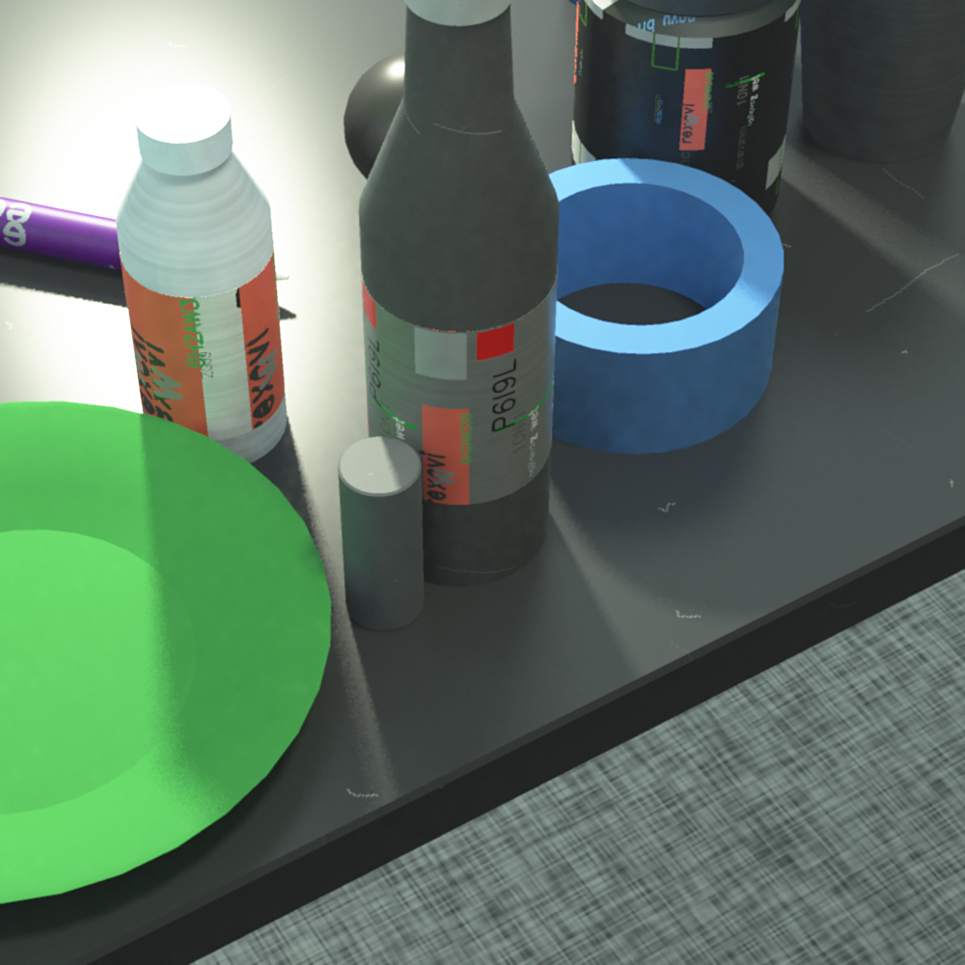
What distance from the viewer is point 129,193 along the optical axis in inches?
30.26

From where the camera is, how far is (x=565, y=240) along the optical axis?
2.871 feet

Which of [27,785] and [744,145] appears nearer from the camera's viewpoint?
[27,785]

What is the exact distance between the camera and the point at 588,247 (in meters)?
0.884

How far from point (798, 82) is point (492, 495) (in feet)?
0.999

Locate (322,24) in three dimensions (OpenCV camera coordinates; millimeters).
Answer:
(-67, -193, 1012)

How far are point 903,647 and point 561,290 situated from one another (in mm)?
923

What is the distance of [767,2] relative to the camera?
840 millimetres

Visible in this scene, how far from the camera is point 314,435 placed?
2.769ft

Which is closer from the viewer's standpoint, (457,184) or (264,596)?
(457,184)

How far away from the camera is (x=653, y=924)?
5.200 ft

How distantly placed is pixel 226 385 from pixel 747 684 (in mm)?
979

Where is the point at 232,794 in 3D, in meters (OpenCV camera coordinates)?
(-0.074, 0.092, 0.710)

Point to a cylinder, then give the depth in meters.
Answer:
(381,532), 0.747 meters

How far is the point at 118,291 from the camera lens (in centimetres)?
89.6

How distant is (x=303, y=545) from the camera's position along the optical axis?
77.9 centimetres

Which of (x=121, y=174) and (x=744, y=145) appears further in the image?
(x=121, y=174)

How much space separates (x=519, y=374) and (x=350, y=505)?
0.066 meters
